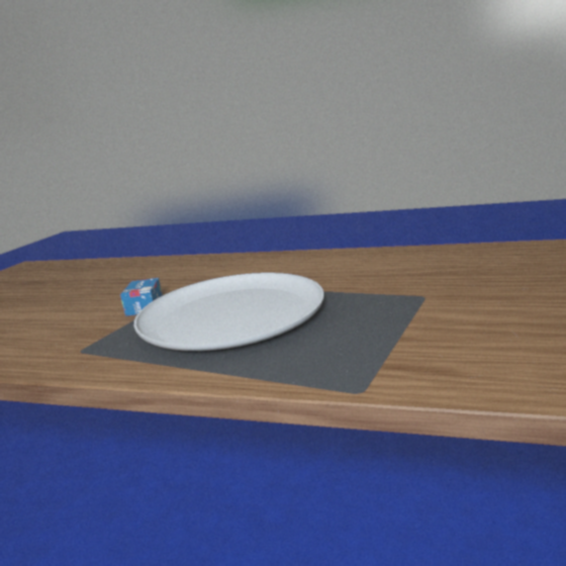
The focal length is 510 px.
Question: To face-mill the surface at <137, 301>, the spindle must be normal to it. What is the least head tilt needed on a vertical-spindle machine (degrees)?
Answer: 90°

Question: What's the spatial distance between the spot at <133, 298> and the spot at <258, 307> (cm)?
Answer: 20.5 cm

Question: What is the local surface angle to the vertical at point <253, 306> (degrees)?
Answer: 90°

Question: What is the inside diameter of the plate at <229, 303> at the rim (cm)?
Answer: 26.7 cm

